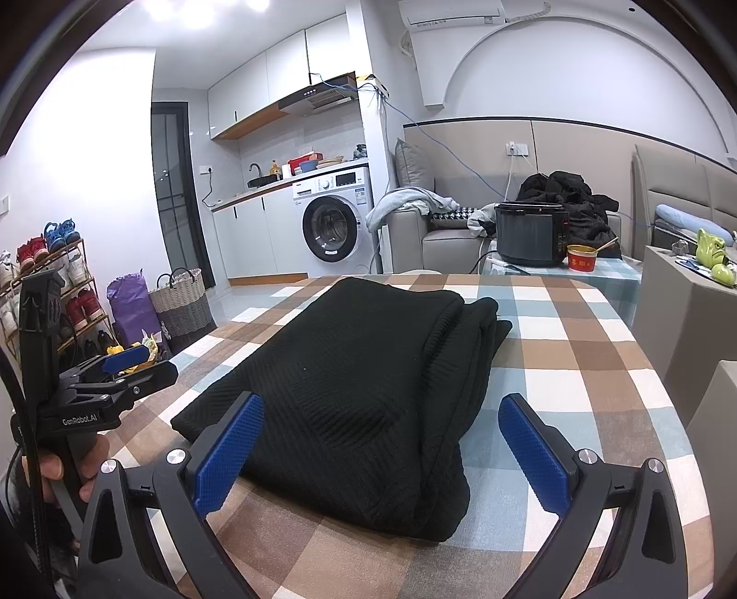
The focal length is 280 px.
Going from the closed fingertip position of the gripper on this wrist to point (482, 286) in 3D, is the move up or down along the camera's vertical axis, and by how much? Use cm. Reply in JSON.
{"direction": "up", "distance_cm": 9.5}

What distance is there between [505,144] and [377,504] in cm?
290.6

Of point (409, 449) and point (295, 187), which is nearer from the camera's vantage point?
point (409, 449)

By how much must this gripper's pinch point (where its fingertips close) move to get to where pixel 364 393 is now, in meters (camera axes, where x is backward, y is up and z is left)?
(-0.099, -0.026, 0.013)

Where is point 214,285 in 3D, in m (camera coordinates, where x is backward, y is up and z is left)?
(-3.178, 0.412, 2.113)

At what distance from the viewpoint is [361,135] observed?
2.58 meters

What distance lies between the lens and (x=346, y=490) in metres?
0.15

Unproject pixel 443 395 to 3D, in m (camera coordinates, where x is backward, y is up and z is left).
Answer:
(-0.216, -0.062, -0.052)

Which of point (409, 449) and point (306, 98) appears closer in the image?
point (409, 449)

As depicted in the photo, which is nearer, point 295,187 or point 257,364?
point 257,364

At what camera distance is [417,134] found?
230.8 cm

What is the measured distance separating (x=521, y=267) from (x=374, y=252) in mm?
1418

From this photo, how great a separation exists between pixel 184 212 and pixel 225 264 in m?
0.90

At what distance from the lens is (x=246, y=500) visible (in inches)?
6.65

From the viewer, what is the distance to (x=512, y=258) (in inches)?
38.58

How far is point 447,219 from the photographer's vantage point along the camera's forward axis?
1877 millimetres

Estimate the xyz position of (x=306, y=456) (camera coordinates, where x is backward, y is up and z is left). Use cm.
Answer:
(-18.0, -10.0, 5.2)

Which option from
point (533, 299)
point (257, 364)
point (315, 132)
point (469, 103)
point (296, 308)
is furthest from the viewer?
point (315, 132)

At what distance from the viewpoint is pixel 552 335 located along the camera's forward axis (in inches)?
12.23

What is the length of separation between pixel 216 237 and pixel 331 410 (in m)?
3.69

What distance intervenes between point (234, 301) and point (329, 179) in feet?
5.09

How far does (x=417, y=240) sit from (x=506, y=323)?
1525mm

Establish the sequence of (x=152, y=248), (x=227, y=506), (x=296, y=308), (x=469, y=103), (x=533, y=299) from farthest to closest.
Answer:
(x=469, y=103), (x=152, y=248), (x=296, y=308), (x=533, y=299), (x=227, y=506)

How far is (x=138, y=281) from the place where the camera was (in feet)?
4.01

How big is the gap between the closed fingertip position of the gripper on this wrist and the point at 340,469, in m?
0.08

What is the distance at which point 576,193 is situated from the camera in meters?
1.14

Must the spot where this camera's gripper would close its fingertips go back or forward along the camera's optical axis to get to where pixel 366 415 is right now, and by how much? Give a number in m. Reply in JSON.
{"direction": "forward", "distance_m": 0.075}
